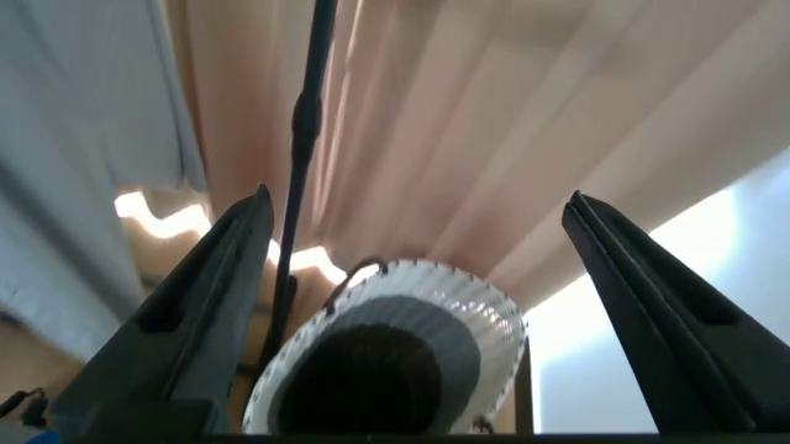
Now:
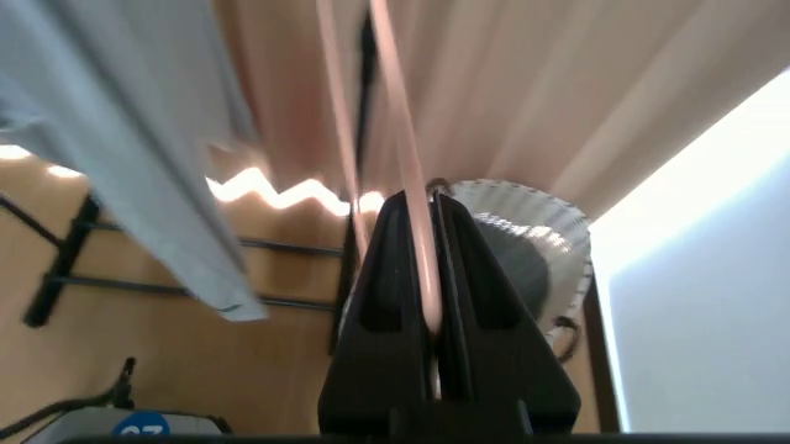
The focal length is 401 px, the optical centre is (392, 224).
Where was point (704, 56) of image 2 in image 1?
[646, 177]
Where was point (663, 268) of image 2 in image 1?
[593, 373]
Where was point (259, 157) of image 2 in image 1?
[203, 196]
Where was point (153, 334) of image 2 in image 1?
[38, 378]
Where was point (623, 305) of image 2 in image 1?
[553, 404]
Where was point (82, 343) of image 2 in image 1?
out of view
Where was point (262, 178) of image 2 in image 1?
[203, 217]
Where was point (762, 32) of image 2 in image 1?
[695, 168]
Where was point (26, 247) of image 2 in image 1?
out of view
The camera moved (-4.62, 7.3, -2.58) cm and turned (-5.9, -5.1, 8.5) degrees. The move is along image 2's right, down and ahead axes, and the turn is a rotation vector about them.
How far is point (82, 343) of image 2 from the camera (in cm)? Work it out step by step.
In image 1: out of view, so can't triangulate
Depth ≈ 95.1 cm
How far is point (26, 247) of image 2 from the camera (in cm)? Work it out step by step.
In image 1: out of view, so can't triangulate
Depth ≈ 100.9 cm
